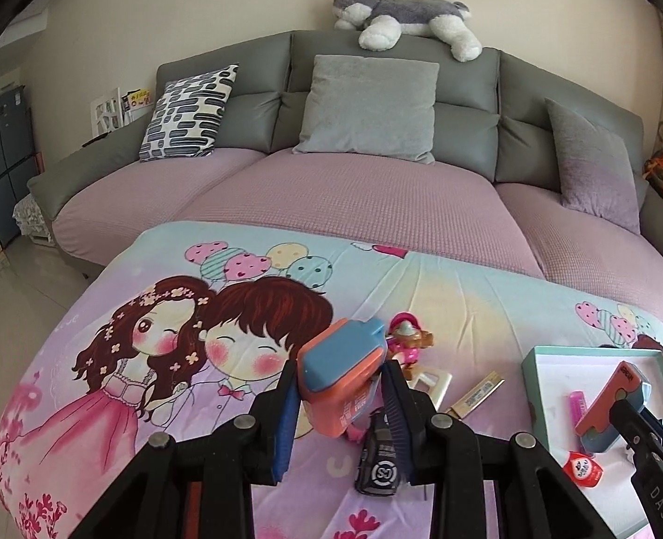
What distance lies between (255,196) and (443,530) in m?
0.615

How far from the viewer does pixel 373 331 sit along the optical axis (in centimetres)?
11.0

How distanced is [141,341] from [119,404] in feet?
0.265

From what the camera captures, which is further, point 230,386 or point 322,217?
point 322,217

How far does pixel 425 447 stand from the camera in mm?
65

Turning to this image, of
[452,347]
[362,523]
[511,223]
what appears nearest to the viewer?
[362,523]

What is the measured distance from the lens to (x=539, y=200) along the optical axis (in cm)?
65.8

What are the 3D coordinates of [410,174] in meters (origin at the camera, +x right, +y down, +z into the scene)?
(0.193, -0.238, 0.664)

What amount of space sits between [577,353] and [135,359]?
50.5 centimetres

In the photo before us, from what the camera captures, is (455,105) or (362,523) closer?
(362,523)

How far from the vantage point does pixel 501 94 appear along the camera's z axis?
0.777 m

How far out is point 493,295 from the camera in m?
0.336

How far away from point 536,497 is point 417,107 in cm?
89.8

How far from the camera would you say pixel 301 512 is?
156mm

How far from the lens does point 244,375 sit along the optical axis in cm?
25.5

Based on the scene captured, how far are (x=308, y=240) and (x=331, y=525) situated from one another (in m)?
0.366

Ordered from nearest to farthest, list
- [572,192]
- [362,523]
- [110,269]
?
[362,523], [110,269], [572,192]

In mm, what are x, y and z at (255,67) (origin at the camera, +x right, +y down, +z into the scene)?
(-304, -808, 903)

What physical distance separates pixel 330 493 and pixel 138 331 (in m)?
0.275

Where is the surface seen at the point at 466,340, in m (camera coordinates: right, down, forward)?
(0.148, 0.076, 0.283)

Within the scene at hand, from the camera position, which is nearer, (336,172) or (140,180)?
(336,172)

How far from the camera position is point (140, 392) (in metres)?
0.225

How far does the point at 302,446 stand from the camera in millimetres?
202
